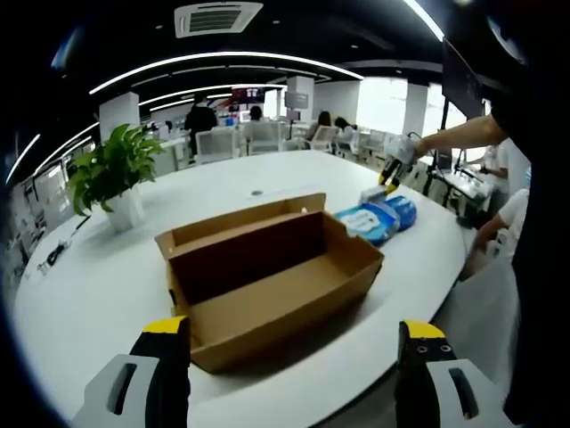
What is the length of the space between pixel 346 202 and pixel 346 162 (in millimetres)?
584

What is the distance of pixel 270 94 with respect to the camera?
16.215 feet

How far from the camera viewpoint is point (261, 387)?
7.10 inches

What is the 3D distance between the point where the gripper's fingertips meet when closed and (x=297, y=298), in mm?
186

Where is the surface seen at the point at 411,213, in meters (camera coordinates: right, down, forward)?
(0.346, -0.061, 0.486)

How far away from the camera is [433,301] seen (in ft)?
0.941

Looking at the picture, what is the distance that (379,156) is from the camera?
4.011 metres

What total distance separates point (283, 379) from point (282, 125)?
278.4cm

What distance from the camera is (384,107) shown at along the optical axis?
3652 millimetres

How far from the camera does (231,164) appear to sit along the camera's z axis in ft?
3.056

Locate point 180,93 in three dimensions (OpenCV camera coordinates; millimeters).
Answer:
(-3497, -4305, 3767)

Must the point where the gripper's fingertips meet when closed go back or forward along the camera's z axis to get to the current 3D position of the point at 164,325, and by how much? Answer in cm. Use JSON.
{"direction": "back", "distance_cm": 4.5}

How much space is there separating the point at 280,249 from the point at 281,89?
6610 millimetres

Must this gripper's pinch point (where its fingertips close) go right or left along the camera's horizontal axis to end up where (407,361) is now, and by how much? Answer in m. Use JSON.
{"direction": "right", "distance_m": 0.055}

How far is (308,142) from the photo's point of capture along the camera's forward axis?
2.807 m

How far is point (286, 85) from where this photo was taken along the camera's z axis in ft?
15.708

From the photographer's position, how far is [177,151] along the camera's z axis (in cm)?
274.9

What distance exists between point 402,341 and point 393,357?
19.4 centimetres

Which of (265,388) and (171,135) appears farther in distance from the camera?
(171,135)

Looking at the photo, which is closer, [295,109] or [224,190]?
[224,190]

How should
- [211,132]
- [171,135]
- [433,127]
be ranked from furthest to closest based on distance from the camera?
[171,135] → [433,127] → [211,132]

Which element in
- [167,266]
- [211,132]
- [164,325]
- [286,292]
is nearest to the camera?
[164,325]

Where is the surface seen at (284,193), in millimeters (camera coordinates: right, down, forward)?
(-34, -134, 624)

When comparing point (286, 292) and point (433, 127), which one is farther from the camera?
point (433, 127)

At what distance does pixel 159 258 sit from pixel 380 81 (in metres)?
5.618

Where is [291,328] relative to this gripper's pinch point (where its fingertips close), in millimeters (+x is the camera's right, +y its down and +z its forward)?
(-1, 65, 87)

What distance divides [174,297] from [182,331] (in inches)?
5.66
